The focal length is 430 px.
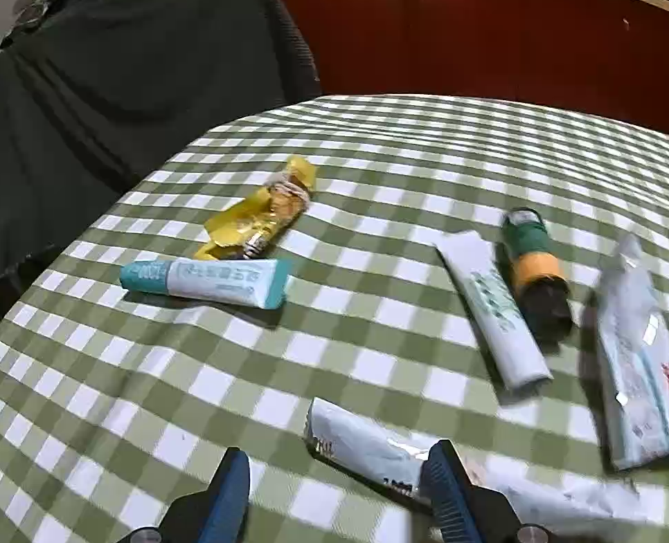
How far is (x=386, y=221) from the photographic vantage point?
0.738 feet

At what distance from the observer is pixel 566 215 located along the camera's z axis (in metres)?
0.218

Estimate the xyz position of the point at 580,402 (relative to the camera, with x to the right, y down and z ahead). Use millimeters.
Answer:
(94, 45, 136)

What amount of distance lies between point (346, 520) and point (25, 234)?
150.7cm

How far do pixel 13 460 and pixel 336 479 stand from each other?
0.473 feet

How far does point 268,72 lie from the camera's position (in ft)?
3.775

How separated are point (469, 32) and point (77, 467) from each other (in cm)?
129.7

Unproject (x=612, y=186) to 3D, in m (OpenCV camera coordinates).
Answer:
(0.195, -0.070, 0.254)

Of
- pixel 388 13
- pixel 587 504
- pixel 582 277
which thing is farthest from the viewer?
pixel 388 13

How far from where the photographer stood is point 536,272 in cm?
16.0

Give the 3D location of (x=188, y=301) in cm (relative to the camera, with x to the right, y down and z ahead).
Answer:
(-6.8, 1.3, 19.1)

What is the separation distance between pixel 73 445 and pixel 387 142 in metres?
0.265

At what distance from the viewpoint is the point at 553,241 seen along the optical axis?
8.00 inches

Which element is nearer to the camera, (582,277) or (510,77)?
(582,277)

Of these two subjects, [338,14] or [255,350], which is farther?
[338,14]

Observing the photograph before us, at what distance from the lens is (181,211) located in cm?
25.3

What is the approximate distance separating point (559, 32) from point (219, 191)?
1244 millimetres

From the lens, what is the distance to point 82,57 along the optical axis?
3.481ft

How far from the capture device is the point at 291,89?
118.7 centimetres

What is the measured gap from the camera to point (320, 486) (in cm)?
12.3

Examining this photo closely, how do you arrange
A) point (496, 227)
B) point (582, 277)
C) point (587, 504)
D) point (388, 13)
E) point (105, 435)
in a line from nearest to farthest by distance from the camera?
point (587, 504)
point (105, 435)
point (582, 277)
point (496, 227)
point (388, 13)

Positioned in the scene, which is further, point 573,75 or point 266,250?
point 573,75
